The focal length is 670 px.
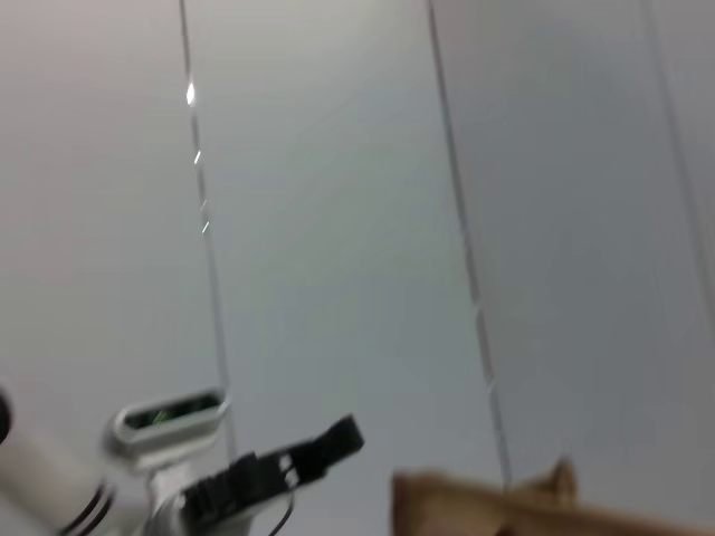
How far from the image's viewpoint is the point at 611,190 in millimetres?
826

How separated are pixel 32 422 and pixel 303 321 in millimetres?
363

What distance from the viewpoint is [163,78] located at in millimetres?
968

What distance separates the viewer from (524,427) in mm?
997

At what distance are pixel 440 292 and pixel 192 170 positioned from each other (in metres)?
0.415

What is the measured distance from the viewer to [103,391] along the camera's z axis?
0.865 metres

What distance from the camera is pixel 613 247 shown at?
829 mm

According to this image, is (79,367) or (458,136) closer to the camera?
(79,367)

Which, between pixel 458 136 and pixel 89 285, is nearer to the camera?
pixel 89 285

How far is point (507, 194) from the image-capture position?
0.995 metres

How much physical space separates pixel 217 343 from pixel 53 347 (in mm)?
201

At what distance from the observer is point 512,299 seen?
0.997 m

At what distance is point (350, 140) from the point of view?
3.464 ft

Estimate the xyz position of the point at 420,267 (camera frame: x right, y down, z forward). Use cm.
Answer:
(8.7, -0.3, 105.7)

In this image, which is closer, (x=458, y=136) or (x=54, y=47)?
(x=54, y=47)

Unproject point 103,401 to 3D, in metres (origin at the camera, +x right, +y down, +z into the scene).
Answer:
(-0.331, 0.167, 0.863)

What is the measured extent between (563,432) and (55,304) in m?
0.688

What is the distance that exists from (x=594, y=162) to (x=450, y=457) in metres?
0.476

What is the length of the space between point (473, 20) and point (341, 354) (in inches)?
21.59

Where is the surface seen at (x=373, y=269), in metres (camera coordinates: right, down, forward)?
(0.013, 0.000, 1.028)

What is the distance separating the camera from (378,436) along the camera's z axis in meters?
0.983
